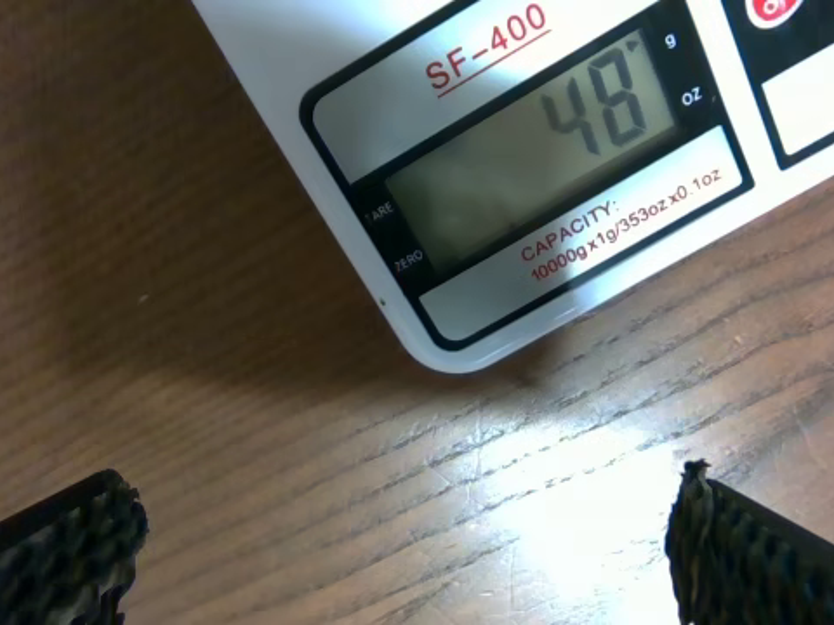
The remaining forward travel before the fingers are even with the display near 589,120 is 3.6 cm.
The planar move that aligns the end effector with the display near 589,120 is 3.4 cm right and 5.9 cm up.
The separation between the fingertips and the scale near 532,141 measures 7.0 cm.
